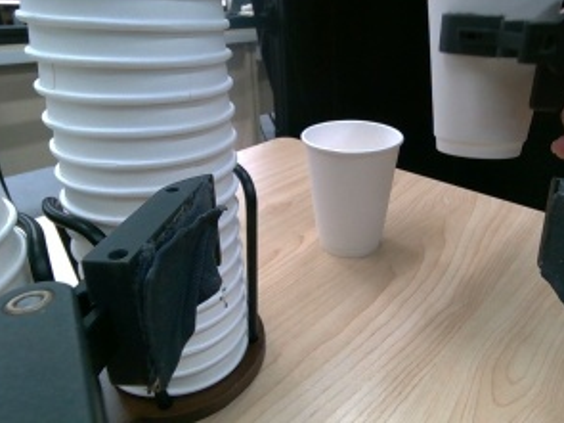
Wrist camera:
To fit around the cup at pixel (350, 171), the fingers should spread 6.8 centimeters.
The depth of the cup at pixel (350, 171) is 33.8 centimeters.
